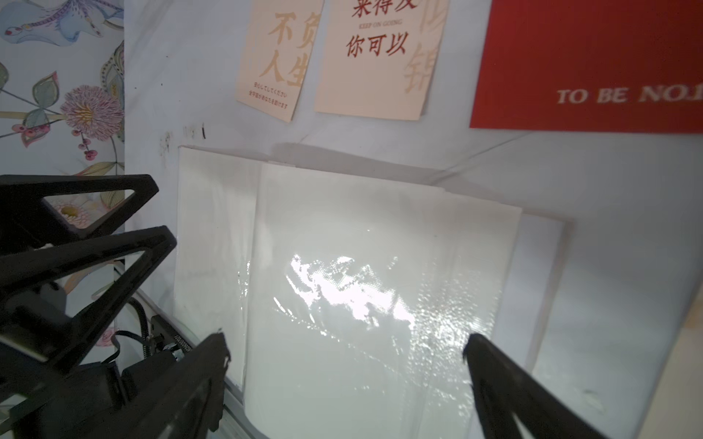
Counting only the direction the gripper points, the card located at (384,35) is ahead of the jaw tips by 0.145 m.
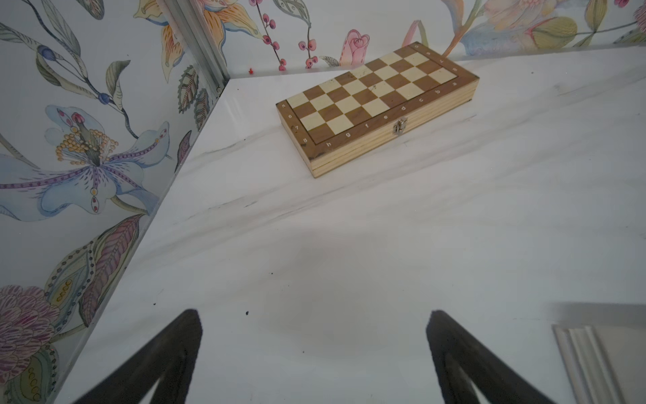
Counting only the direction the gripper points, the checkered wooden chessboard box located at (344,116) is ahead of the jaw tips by 0.229 m.
